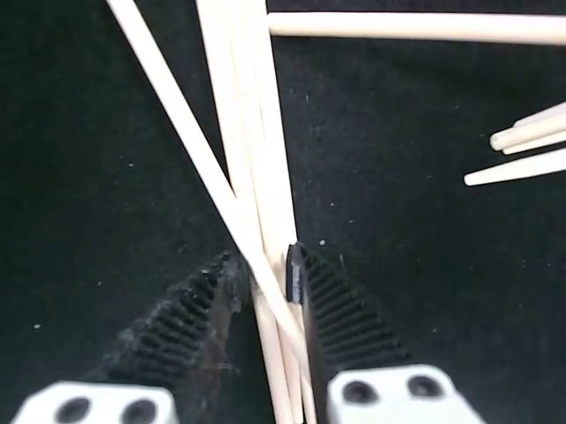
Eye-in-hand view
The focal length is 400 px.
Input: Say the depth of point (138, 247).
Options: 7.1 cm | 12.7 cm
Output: 12.7 cm
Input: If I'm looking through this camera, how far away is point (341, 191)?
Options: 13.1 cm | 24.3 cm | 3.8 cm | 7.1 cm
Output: 13.1 cm
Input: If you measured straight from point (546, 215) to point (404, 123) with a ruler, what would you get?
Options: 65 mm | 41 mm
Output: 65 mm
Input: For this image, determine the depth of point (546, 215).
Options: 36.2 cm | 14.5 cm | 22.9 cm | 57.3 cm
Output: 14.5 cm
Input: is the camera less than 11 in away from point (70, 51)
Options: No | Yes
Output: Yes
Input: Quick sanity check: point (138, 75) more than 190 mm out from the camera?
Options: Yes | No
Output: No
